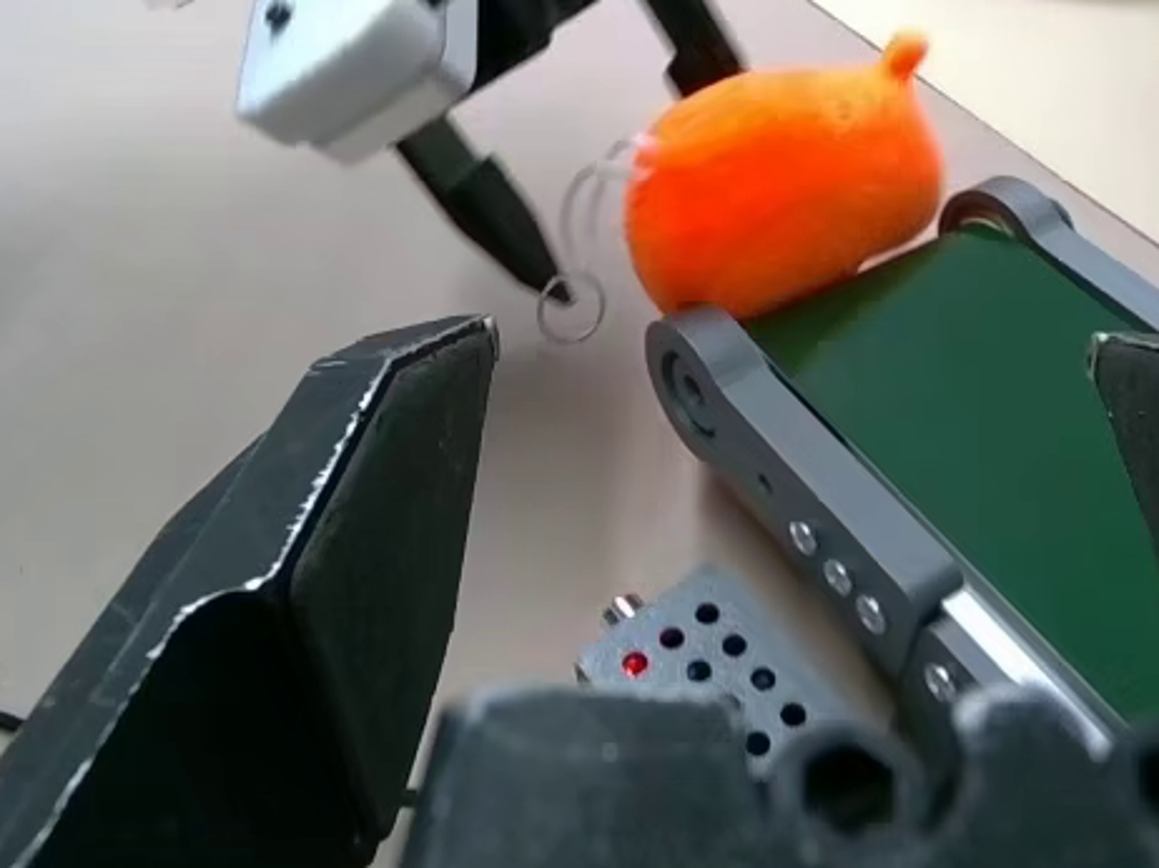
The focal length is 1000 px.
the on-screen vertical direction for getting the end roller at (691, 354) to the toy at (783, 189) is up
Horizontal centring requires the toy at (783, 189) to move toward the left.
